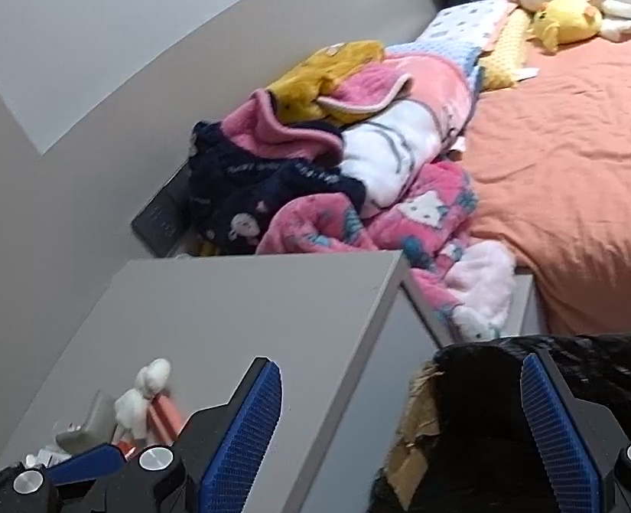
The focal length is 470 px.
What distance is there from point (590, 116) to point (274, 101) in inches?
25.36

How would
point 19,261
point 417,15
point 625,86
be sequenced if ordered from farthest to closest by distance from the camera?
point 417,15, point 625,86, point 19,261

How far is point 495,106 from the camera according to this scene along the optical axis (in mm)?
1013

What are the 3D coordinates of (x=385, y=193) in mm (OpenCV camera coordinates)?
(108, -99, 724)

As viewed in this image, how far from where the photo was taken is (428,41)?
1.22m

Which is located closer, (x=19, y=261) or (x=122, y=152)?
(x=19, y=261)

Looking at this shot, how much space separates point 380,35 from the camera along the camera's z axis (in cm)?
126.1

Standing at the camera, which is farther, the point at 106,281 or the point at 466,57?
the point at 466,57

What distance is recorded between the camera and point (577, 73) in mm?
943

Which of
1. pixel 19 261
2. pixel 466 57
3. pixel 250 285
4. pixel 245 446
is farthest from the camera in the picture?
pixel 466 57

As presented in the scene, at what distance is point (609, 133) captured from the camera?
749 millimetres

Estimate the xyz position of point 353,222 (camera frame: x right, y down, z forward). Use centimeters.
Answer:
(4.9, -4.4, 60.3)

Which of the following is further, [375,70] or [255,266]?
[375,70]

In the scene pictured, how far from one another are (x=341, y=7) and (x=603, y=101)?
70.7cm

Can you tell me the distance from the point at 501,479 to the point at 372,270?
0.27 m

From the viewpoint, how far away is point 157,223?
744mm

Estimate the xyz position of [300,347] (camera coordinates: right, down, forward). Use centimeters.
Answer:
(-1.3, 7.1, 36.5)

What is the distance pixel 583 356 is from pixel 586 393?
0.03 metres

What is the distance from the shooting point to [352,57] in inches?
34.54

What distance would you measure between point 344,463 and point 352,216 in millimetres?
352

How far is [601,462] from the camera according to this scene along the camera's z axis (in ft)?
0.22

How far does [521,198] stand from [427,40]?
75.6cm

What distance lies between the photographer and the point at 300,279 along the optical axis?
16.90 inches
